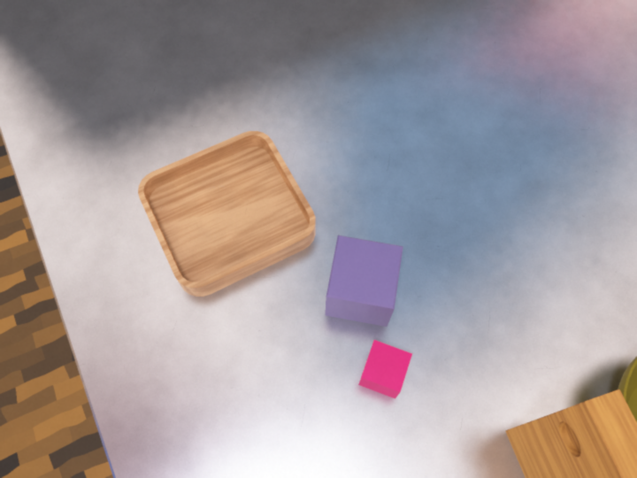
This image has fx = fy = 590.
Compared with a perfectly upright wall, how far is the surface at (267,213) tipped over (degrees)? 90
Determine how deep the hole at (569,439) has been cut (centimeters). 0.4
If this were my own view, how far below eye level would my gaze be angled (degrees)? 66
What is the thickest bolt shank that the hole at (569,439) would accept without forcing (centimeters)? 2.0
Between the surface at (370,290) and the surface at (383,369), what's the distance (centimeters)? 5.6
